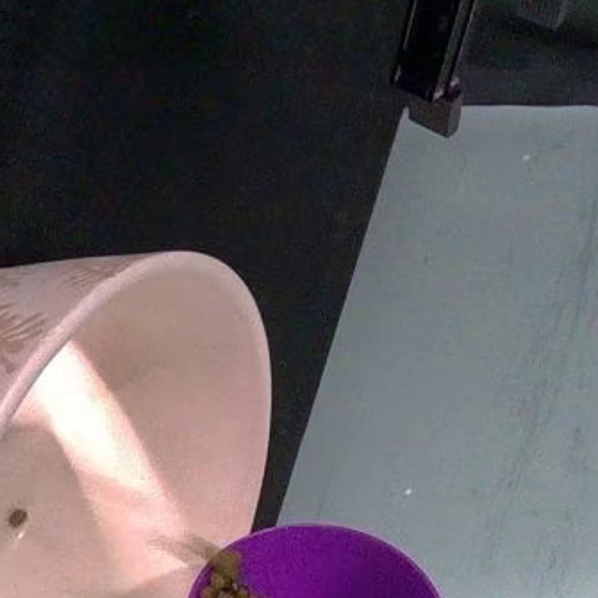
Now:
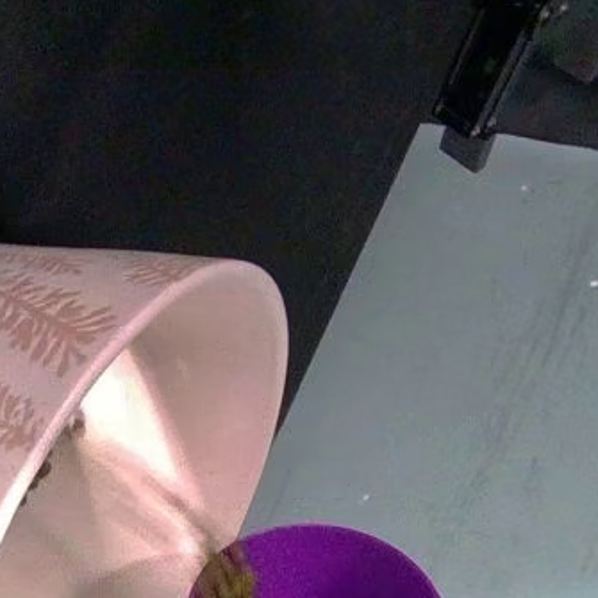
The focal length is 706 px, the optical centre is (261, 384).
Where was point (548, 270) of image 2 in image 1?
[563, 235]
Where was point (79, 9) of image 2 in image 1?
[5, 30]
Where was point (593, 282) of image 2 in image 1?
out of view
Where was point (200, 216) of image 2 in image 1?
[177, 225]
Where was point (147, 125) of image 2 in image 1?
[101, 139]
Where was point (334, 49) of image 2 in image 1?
[294, 40]
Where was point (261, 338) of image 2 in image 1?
[235, 332]
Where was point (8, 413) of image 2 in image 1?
out of view
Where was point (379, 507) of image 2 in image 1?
[422, 500]
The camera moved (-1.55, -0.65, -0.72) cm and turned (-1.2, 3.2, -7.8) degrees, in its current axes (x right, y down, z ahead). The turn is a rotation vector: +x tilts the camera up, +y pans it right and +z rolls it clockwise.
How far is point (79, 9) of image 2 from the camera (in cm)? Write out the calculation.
Match in image 1: (5, 30)
Lens distortion: small
With the camera's turn undone = (5, 30) rotated by (1.2, -3.2, 7.8) degrees = (10, -32)
Shift in x = 10 - 79 = -69 px
Pixels from centre = 10 - 261 = -251 px
Depth = (focal length * move right - pixels from centre * move ahead) / shift = (706 * (-1.55) - (-251) * (-0.72)) / (-69) = (-1094.3 - 180.72) / (-69) = -1275.02 / (-69) = 18.5 cm
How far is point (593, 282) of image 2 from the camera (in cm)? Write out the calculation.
Match in image 1: out of view, so can't triangulate
Depth by eye ≈ 77.7 cm
